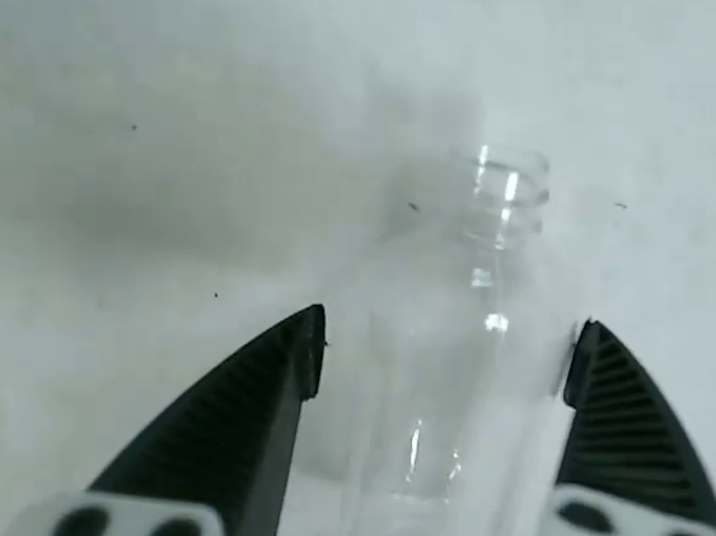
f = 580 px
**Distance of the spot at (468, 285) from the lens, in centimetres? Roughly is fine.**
15 cm.

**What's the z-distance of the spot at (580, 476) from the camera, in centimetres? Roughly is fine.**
Estimated at 9 cm.

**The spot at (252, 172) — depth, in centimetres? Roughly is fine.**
13 cm from the camera.

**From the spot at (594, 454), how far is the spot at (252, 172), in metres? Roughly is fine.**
Close to 0.09 m.

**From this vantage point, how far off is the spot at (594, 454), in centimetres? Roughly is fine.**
Around 9 cm.

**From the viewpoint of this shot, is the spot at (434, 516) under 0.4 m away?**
yes

